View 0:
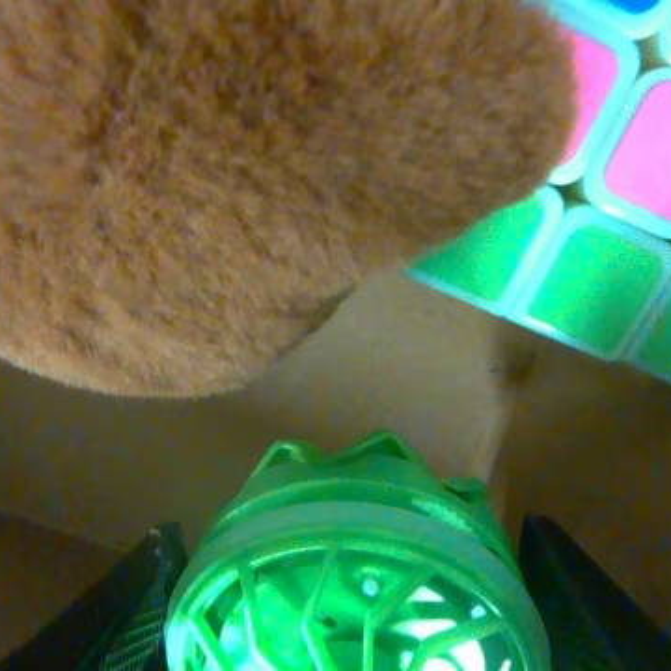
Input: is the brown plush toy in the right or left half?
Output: left
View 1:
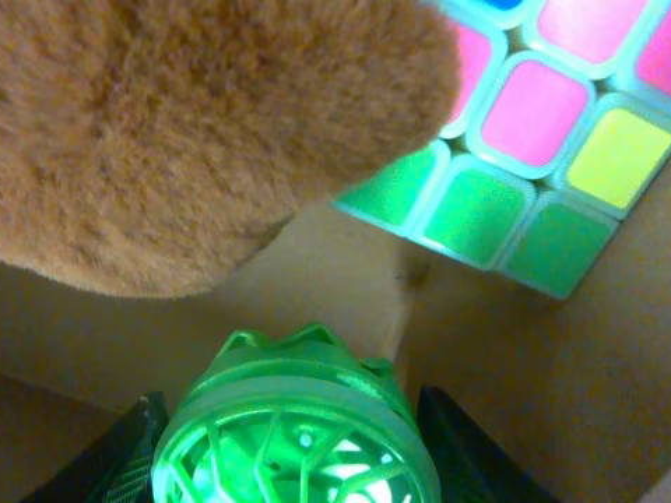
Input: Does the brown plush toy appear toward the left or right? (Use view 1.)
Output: left
